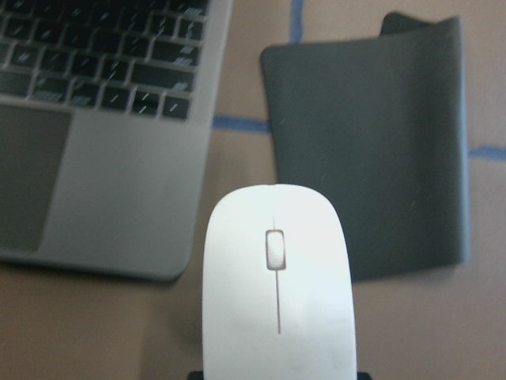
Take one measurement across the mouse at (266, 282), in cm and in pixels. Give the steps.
Physical size ≈ 5.0 cm
Edges: (202, 282), (350, 282)
Size in the image = 350 − 202 = 148 px
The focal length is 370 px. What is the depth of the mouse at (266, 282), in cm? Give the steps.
Distance from the camera = focal length × physical size / size in the image = 370 × 5.0 / 148 = 12.5 cm
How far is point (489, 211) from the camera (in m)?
0.25
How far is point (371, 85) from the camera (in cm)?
26.0
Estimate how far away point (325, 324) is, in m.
0.12
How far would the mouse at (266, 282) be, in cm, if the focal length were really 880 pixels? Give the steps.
Distance from the camera = focal length × physical size / size in the image = 880 × 5.0 / 148 = 29.7 cm
